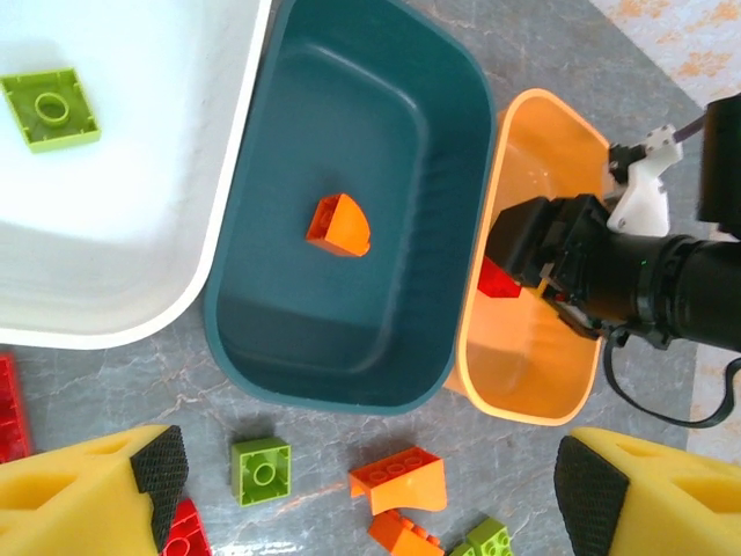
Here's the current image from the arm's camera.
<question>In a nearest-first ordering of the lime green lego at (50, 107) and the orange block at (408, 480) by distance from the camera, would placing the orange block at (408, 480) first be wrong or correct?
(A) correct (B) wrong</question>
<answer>B</answer>
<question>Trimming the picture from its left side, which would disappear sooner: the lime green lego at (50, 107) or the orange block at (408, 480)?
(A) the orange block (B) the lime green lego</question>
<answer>B</answer>
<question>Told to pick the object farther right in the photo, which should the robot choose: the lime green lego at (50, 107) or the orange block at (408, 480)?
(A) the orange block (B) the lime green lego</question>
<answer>A</answer>
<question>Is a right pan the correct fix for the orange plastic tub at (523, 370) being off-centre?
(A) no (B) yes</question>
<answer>B</answer>
